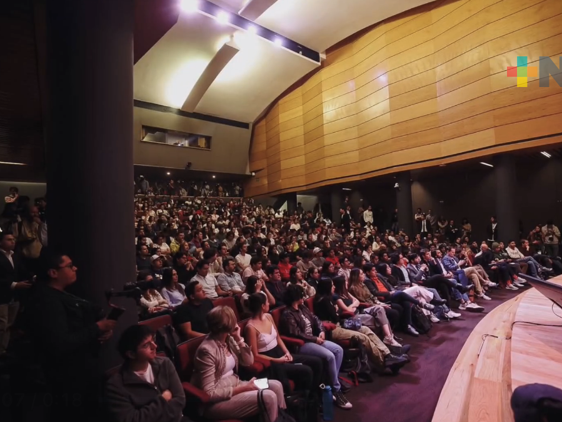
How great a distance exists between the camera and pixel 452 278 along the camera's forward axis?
5.51 meters

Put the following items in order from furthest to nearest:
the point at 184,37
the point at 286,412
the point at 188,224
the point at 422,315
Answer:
the point at 184,37
the point at 188,224
the point at 422,315
the point at 286,412

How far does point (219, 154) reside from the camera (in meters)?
15.2

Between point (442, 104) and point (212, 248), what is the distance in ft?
23.4

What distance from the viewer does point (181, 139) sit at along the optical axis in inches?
562

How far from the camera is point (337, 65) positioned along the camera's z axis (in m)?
11.5

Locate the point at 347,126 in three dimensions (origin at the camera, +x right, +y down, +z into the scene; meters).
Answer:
(2.24, -2.83, 11.04)

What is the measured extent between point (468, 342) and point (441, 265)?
132 inches

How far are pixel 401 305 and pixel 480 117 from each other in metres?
5.79

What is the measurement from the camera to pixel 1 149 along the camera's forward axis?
271 inches

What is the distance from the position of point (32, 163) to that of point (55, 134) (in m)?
7.40

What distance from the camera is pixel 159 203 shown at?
461 inches

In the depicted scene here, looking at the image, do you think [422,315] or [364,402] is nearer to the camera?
[364,402]

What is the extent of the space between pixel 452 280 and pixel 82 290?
5096 mm

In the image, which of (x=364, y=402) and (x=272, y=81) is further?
(x=272, y=81)

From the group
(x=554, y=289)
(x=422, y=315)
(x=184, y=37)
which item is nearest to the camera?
(x=554, y=289)

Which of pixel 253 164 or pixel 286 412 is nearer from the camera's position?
pixel 286 412

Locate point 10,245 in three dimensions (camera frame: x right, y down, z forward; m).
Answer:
(-2.27, 0.29, 2.88)

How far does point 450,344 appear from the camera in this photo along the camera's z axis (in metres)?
3.55

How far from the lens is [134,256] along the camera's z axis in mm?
2426

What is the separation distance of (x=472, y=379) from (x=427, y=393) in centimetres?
79

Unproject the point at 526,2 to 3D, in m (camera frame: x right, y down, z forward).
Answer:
(5.22, -4.43, 6.91)

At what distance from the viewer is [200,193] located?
14.9 metres
